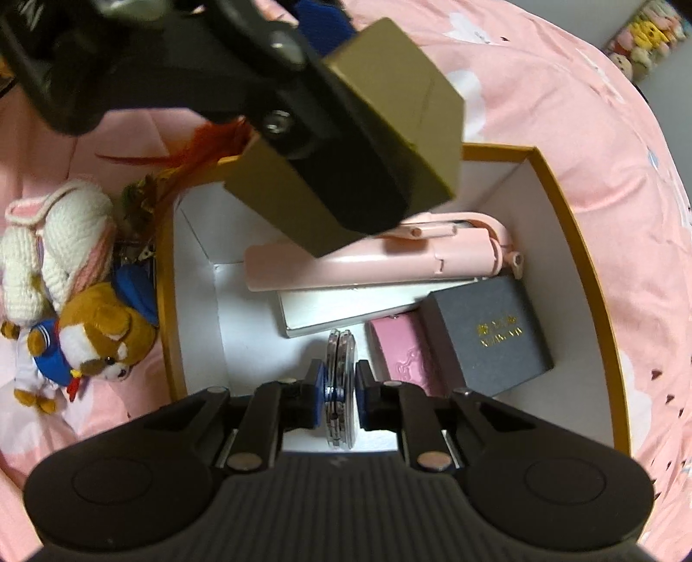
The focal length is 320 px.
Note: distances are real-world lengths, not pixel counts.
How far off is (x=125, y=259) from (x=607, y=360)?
30.1 centimetres

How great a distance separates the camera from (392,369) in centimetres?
19.8

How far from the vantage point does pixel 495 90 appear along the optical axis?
21.6 centimetres

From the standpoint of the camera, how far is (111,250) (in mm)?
172

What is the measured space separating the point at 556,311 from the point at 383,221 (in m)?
0.16

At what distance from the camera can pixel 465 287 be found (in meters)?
0.19

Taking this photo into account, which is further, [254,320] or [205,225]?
[254,320]

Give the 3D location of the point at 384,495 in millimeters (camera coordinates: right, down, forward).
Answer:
(7, 34, 46)

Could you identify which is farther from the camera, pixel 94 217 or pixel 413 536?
pixel 94 217

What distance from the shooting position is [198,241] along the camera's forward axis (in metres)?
0.18

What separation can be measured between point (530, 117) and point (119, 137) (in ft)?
1.11

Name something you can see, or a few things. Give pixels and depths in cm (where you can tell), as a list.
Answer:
- flat white box [346,311]: 19.3 cm
- sailor outfit [51,359]
- open cardboard box [576,242]: 14.4 cm
- pink folding stick-shaped gadget [376,263]: 17.8 cm
- crocheted cream-and-pink toy [51,250]
- thin round clear-edged disc case [341,380]

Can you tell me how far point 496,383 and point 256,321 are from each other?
155 millimetres

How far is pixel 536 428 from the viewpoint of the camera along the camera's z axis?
60 mm

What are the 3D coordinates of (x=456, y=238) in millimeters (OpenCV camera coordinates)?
(70, -31, 185)

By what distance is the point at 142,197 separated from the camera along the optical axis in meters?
0.17

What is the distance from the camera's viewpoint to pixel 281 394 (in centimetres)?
8.8

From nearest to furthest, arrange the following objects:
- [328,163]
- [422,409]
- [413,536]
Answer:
[413,536] < [328,163] < [422,409]
